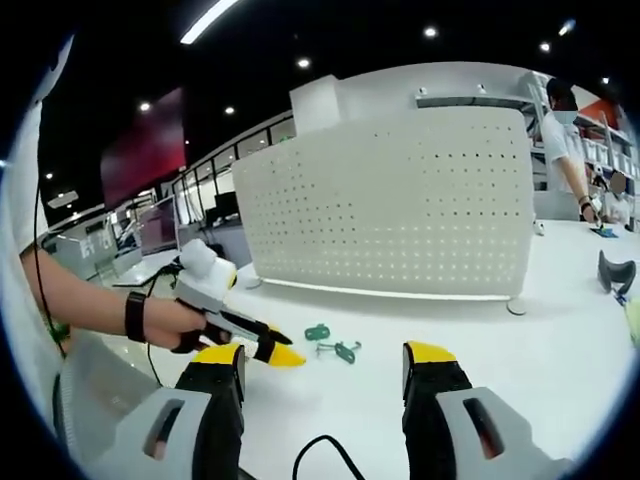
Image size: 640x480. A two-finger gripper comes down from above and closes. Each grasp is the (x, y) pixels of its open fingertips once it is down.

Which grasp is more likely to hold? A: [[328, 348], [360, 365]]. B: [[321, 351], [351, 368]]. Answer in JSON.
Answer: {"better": "A", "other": "misses"}

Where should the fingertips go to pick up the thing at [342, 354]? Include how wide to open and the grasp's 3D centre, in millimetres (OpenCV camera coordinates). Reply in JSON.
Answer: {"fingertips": [[330, 347], [361, 363]], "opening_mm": 63, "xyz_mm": [33, 167, 296]}

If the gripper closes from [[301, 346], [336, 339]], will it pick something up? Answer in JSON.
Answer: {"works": false, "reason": "misses"}

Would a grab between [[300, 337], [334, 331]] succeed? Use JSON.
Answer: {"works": true}

